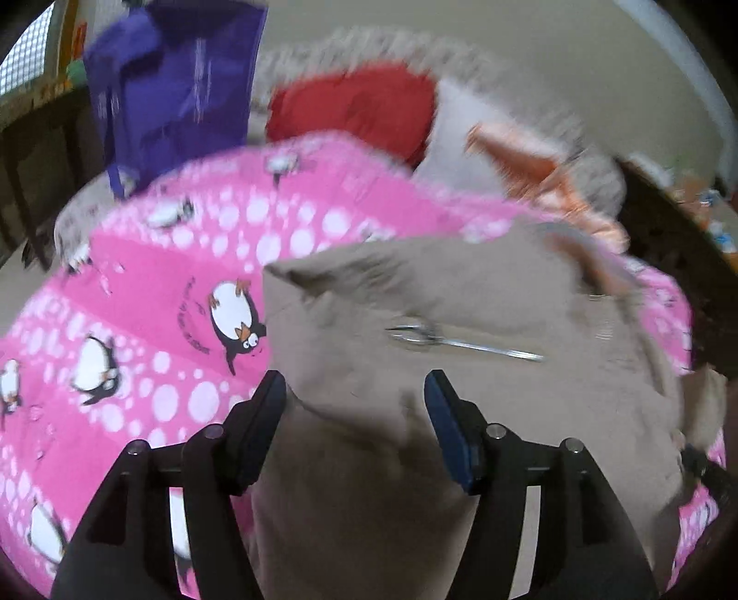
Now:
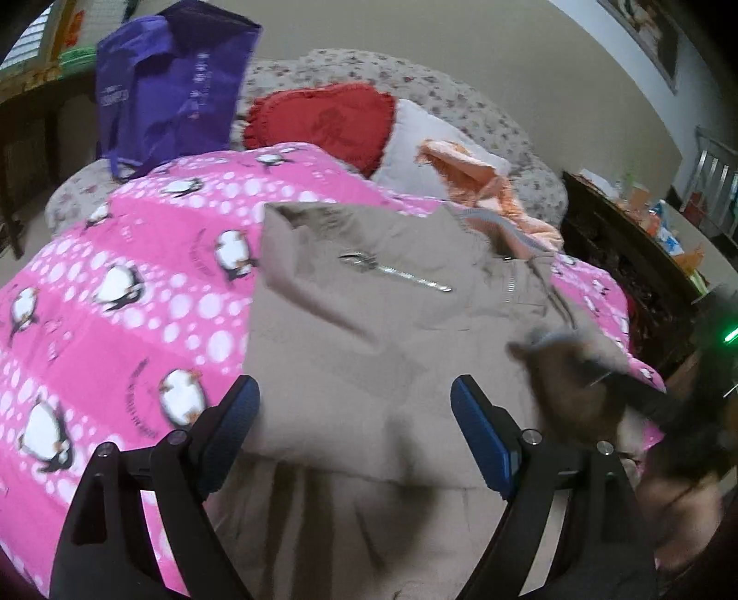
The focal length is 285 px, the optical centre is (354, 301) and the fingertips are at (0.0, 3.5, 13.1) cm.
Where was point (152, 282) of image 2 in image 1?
[130, 365]
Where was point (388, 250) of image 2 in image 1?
[456, 310]
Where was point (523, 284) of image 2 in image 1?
[617, 333]
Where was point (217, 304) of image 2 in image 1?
[212, 400]
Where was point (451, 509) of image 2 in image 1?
out of view
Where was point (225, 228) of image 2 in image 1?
[220, 278]
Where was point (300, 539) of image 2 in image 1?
out of view
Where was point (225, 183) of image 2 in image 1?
[221, 208]
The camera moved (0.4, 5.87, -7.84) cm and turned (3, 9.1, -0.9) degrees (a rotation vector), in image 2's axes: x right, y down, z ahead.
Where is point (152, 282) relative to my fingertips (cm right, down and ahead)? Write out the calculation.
Same point in image 1: (130, 365)
Lens distortion: too large to triangulate
Estimated depth ≈ 18.5 cm
Right of the camera ≈ -16.1 cm
Down from the camera ≈ -1.6 cm
Offset = (right, down, depth) - fingertips = (-16.1, -1.6, 18.5) - (0.0, 3.5, 13.1) = (-16.1, -5.1, 5.4) cm
If I closed now, would that point be between the fingertips? no
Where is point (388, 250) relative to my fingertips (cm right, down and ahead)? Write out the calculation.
Same point in image 1: (456, 310)
Lens distortion: small
With the camera's turn undone = (456, 310) rotated by (-3, -9.1, 0.9) degrees = (407, 326)
Parallax in y = 326 - 250 = 76 px
Pixels from centre = 326 - 301 = 25 px
Depth = (focal length * move down - pixels from centre * move ahead) / parallax = (285 * 5.87 - 25 * (-7.84)) / 76 = (1672.95 - (-196)) / 76 = 1868.95 / 76 = 24.6 cm
Right of the camera = (x - centre x) * depth / focal length = (388 - 354) * 24.6 / 285 = 2.9 cm
Down from the camera = (y - centre y) * depth / focal length = (250 - 301) * 24.6 / 285 = -4.4 cm
Offset = (right, down, depth) - fingertips = (2.9, -4.4, 24.6) - (0.0, 3.5, 13.1) = (2.9, -7.9, 11.5) cm
If I closed now, would that point be between the fingertips? no
